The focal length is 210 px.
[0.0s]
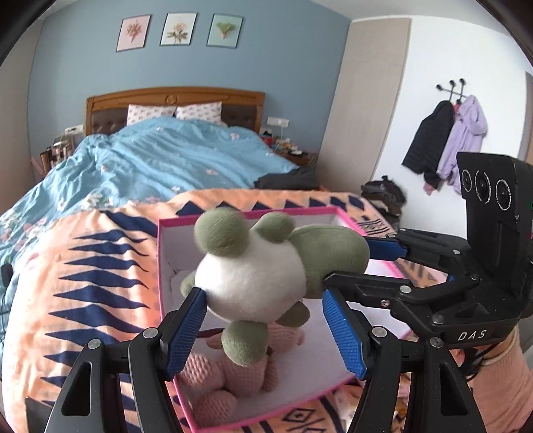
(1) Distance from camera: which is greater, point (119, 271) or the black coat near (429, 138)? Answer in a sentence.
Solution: Comparing the black coat near (429, 138) and point (119, 271), the more distant object is the black coat near (429, 138).
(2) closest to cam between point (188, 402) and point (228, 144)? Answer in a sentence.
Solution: Of point (188, 402) and point (228, 144), the lower depth value goes to point (188, 402).
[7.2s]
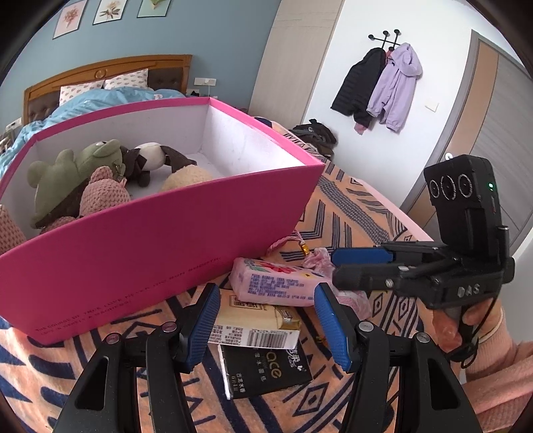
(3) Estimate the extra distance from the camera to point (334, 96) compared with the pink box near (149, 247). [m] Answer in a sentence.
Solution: From the viewpoint, point (334, 96) is farther than the pink box near (149, 247) by approximately 1.28m.
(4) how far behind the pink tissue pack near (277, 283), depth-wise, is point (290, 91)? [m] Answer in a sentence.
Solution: The depth of point (290, 91) minus the depth of the pink tissue pack near (277, 283) comes out to 1.52m.
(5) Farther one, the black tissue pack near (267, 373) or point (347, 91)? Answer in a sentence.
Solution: Of the black tissue pack near (267, 373) and point (347, 91), the more distant from the viewpoint is point (347, 91).
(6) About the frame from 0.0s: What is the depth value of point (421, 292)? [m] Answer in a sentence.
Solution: Relative to the camera, point (421, 292) sits at a depth of 0.08m.
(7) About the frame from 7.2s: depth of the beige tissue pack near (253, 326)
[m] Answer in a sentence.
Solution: The beige tissue pack near (253, 326) appears at a camera distance of 0.12m.
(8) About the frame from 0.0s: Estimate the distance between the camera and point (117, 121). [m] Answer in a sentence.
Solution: The distance from the camera to point (117, 121) is 1.46m.
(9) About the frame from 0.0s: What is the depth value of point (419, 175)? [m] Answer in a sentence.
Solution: From where the picture was taken, point (419, 175) is about 1.35m away.
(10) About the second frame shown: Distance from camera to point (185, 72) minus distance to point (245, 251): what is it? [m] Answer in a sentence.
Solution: From the viewpoint, point (185, 72) is farther than point (245, 251) by approximately 1.20m.
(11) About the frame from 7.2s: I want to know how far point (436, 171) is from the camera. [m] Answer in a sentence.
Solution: Point (436, 171) appears at a camera distance of 0.13m.
